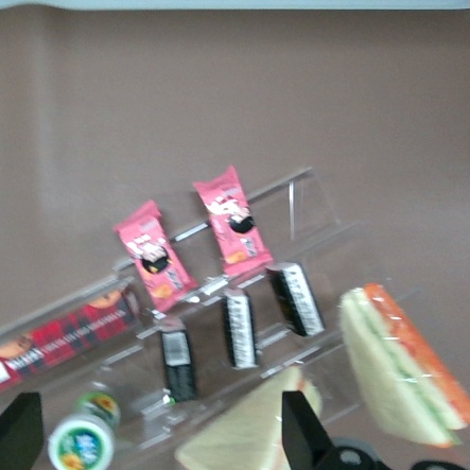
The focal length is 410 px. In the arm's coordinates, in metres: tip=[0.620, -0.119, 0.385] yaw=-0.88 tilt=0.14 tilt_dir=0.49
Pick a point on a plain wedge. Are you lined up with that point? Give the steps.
Plain wedge: pixel (246, 450)
Spot straight below the gripper: (177, 302)
Error right in the picture ≈ 0.058 m
Error up in the picture ≈ -0.109 m
Picture right, in the arm's axes = (cos(yaw), sin(yaw)) = (cos(-0.88), sin(-0.88)) = (0.637, -0.771)
Picture up, in the arm's axes = (-sin(yaw), cos(yaw)) = (0.771, 0.637)
Move = error right · picture right + error up · picture up = 0.058 · (0.637, -0.771) + (-0.109) · (0.771, 0.637) = (-0.047, -0.114) m
New position = tip + move = (0.620, -0.119) + (-0.047, -0.114) = (0.573, -0.233) m
Distance to move = √((-0.047)² + (-0.114)²) = 0.123 m
Lined up (within 0.02 m)? 0.123 ≥ 0.02, so no
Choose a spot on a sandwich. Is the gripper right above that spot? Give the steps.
Sandwich: pixel (403, 371)
Spot straight below the gripper: (177, 302)
Error right in the picture ≈ 0.190 m
Error up in the picture ≈ -0.045 m
Picture right, in the arm's axes = (cos(yaw), sin(yaw)) = (cos(-0.88), sin(-0.88)) = (0.637, -0.771)
Picture up, in the arm's axes = (-sin(yaw), cos(yaw)) = (0.771, 0.637)
Move = error right · picture right + error up · picture up = 0.190 · (0.637, -0.771) + (-0.045) · (0.771, 0.637) = (0.086, -0.175) m
New position = tip + move = (0.620, -0.119) + (0.086, -0.175) = (0.706, -0.294) m
Distance to move = √(0.086² + (-0.175)²) = 0.195 m
Lined up (within 0.02 m)? 0.195 ≥ 0.02, so no
